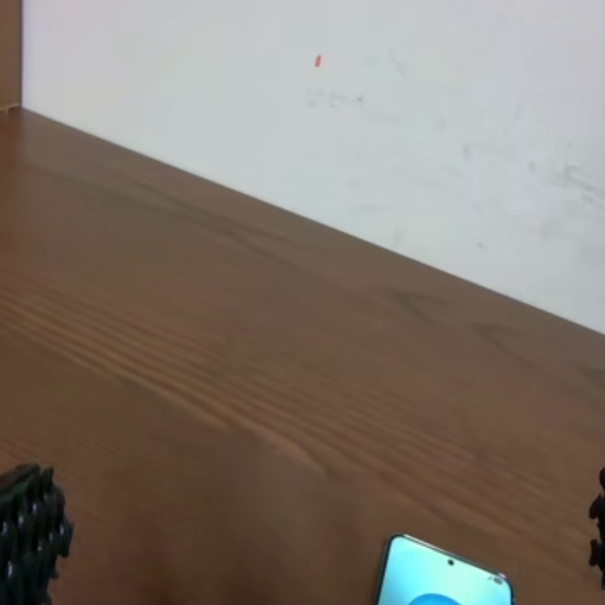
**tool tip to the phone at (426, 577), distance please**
21.0 centimetres

